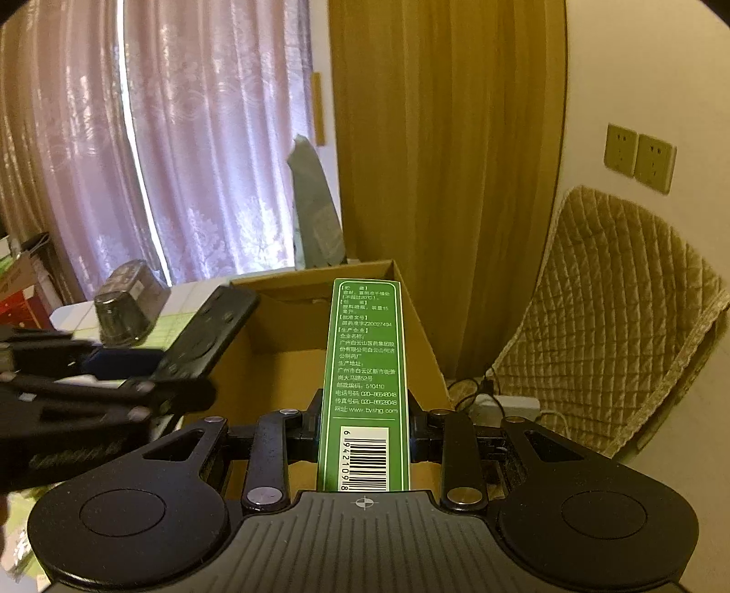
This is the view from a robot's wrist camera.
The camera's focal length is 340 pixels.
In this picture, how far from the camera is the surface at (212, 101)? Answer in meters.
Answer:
1.095 meters
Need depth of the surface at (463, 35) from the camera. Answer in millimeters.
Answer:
451 millimeters
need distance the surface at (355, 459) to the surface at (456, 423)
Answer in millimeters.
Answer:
30 millimeters
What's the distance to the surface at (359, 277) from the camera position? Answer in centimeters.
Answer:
42.2 centimeters
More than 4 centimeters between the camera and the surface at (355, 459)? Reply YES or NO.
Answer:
YES
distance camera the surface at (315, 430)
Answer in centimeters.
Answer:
9.9 centimeters
